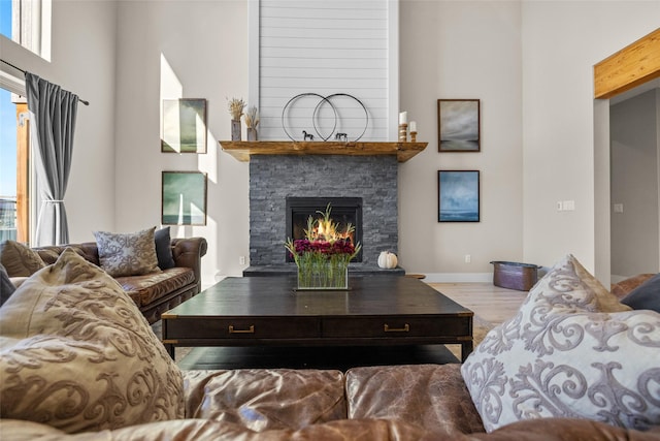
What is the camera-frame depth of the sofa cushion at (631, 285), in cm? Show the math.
Opposite edges: (619, 299), (654, 273)
Physical size parallel to the image plane ~ 15.1 cm
Size in the image = sqrt((654 - 619)**2 + (299 - 273)**2) = 44 px
Focal length ~ 360 px
Distance from the camera = focal length * physical size / size in the image = 360 * 15.1 / 44 = 123.5 cm
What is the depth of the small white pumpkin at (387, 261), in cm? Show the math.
Opposite edges: (377, 260), (398, 260)
Physical size parallel to the image plane ~ 25.1 cm
Size in the image = 398 - 377 = 21 px
Distance from the camera = focal length * physical size / size in the image = 360 * 25.1 / 21 = 430.3 cm
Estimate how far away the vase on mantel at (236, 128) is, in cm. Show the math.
Opposite edges: (236, 120), (236, 141)
Physical size parallel to the image plane ~ 26.6 cm
Size in the image = 141 - 120 = 21 px
Distance from the camera = focal length * physical size / size in the image = 360 * 26.6 / 21 = 456.0 cm
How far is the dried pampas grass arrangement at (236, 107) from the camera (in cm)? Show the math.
Opposite edges: (236, 98), (236, 120)
Physical size parallel to the image plane ~ 27.8 cm
Size in the image = 120 - 98 = 22 px
Distance from the camera = focal length * physical size / size in the image = 360 * 27.8 / 22 = 454.9 cm
